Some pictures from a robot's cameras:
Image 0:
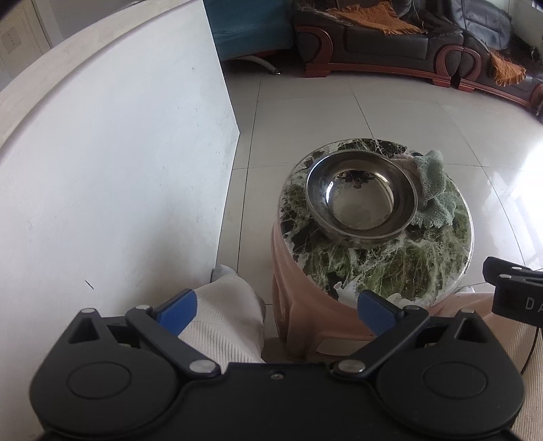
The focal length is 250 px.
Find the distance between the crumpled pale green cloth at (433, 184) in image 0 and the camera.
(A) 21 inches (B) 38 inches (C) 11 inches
C
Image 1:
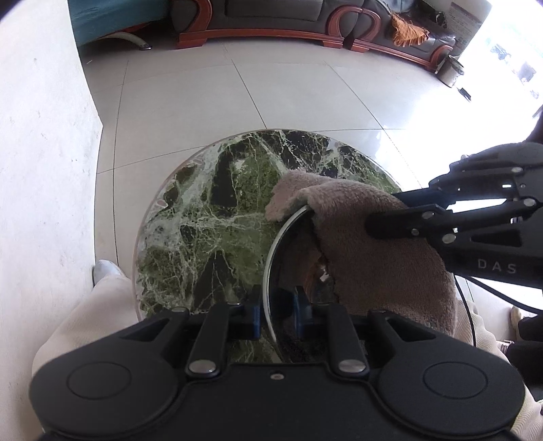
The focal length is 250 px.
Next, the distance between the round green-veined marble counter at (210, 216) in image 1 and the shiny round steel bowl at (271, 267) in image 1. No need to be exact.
4 inches.
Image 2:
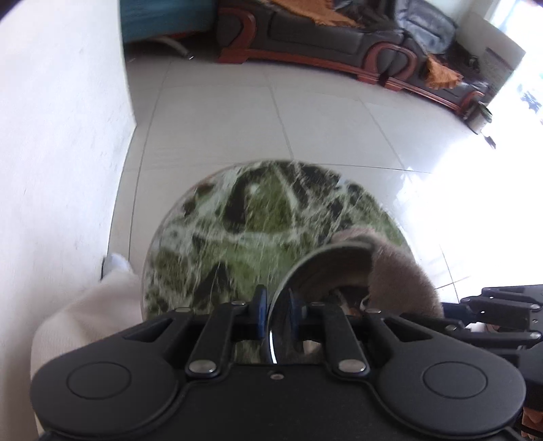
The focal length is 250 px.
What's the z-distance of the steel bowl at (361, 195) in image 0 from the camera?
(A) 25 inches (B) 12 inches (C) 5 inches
B
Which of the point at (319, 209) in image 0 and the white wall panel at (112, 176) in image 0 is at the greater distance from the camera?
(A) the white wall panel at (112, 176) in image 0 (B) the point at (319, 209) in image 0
A
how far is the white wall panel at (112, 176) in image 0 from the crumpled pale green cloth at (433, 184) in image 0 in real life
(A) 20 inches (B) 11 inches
A
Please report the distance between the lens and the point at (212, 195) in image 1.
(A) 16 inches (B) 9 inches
B
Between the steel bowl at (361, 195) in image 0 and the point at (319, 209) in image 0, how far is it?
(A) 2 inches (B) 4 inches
A
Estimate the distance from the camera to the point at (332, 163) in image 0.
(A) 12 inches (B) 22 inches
A
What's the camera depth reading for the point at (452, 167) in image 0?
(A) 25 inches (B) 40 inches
B
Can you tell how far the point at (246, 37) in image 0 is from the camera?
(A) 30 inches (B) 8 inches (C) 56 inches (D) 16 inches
C
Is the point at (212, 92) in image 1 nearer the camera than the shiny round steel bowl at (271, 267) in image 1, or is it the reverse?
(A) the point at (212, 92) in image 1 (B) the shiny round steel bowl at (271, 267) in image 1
B
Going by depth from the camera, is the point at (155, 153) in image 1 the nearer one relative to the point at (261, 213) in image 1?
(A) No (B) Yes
A
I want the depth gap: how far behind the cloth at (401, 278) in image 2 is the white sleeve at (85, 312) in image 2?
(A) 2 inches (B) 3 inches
B
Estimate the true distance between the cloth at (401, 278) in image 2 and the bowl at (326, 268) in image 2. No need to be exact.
2 inches.
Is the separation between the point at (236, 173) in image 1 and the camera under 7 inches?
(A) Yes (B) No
B
